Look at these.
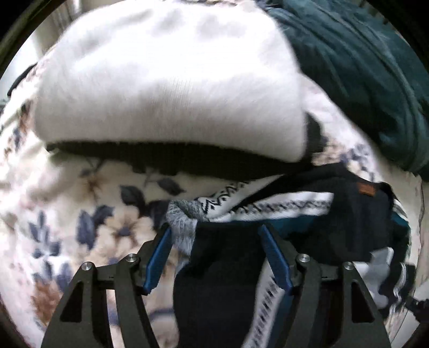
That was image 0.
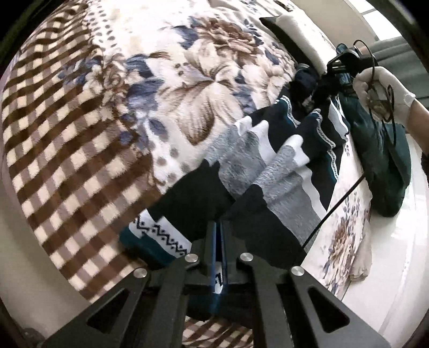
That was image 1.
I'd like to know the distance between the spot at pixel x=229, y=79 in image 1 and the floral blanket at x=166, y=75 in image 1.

It's about 9.4 cm.

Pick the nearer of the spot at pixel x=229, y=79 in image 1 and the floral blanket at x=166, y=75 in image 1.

The floral blanket at x=166, y=75 in image 1, by the look of it.

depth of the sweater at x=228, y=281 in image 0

The camera is 11.4 cm from the sweater at x=228, y=281 in image 0.

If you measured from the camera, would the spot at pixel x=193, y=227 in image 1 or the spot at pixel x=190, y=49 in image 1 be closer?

Going with the spot at pixel x=193, y=227 in image 1.

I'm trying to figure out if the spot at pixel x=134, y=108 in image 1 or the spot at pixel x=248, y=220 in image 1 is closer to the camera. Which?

The spot at pixel x=134, y=108 in image 1 is closer to the camera.

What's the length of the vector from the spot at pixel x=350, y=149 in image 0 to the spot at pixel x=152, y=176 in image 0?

26.7 cm or so.

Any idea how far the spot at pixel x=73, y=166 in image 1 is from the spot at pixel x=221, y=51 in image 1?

They're about 26.8 cm apart.

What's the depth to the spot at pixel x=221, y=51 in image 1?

21.1 cm or so.

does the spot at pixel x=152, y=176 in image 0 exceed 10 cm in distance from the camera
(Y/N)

Y

